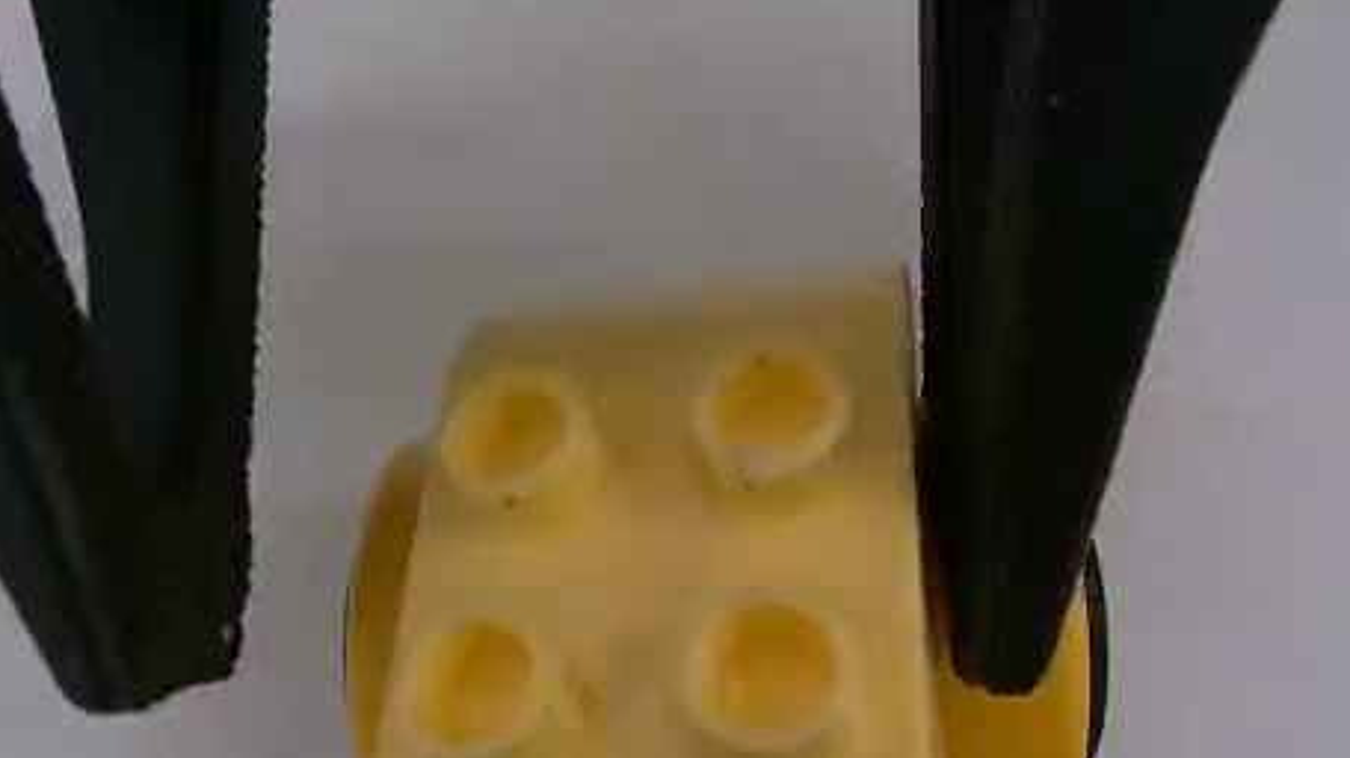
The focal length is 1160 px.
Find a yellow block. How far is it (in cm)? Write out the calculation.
Location: (658, 691)
Endpoints: (399, 628), (918, 587)
Span in the image = sqrt((918 - 399)^2 + (628 - 587)^2) = 521 px
Physical span ≈ 3.3 cm
Distance from the camera = focal length * physical span / span in the image = 1160 * 3.3 / 521 = 7.3 cm
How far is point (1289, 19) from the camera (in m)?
0.18
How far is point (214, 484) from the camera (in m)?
0.08
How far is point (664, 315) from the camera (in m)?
0.09
